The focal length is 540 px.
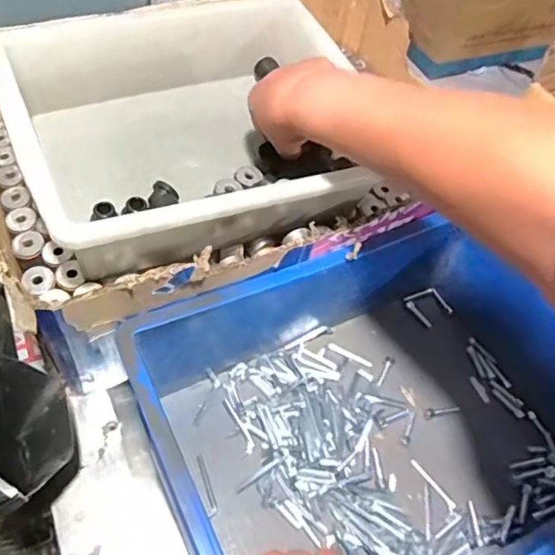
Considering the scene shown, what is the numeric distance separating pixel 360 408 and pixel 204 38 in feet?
1.414

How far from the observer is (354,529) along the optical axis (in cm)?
50.3

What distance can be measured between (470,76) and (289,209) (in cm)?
106.5

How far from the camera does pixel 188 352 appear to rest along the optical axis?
1.769ft

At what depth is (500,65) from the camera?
136.5cm

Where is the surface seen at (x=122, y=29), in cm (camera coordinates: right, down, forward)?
(-16.2, -25.8, 54.7)

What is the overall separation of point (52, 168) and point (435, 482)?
479 millimetres

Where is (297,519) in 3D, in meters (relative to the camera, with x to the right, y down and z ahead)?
(0.016, 0.222, 0.503)

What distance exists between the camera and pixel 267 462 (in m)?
0.528

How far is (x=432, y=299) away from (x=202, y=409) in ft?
1.008

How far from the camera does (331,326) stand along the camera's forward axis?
24.79 inches

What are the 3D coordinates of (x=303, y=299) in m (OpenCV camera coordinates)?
(0.026, 0.024, 0.594)

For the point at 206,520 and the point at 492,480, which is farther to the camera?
the point at 492,480

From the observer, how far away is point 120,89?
576mm

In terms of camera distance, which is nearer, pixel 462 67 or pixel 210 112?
pixel 210 112

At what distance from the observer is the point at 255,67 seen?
0.617 m

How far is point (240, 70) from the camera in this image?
0.617 m

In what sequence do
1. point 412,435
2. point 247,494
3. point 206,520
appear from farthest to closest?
1. point 412,435
2. point 247,494
3. point 206,520

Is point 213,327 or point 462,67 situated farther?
point 462,67

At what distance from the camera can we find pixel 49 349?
0.464 meters

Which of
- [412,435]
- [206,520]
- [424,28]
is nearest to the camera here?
[206,520]

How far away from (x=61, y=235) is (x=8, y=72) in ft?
0.590

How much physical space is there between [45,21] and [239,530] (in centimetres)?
51.8
